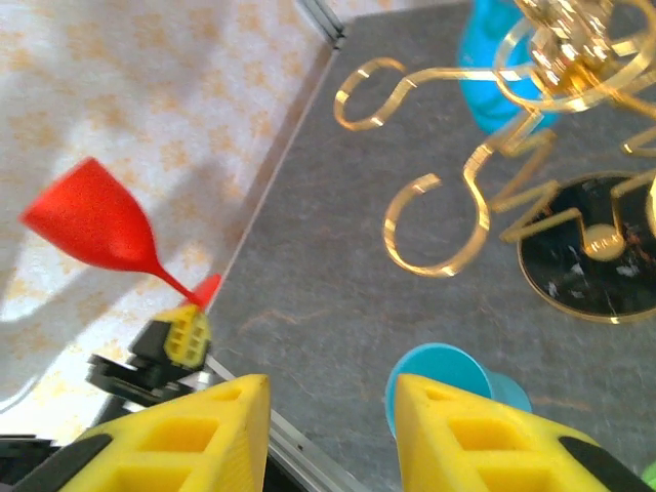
> camera to point column 188, row 416 distance pls
In metres, please. Just the number.
0.07
> Judging from the image, how far is point column 587, row 275 from point column 188, row 416 (metres)? Just the number.
0.42
> distance camera point column 220, row 436
In metres, please. Just the number.
0.06
> Estimate the camera's range to point column 596, row 275. In metres, please. Just the number.
0.39
> Looking at this photo, what's the depth of point column 587, row 275 (metres)? Just the number.
0.39
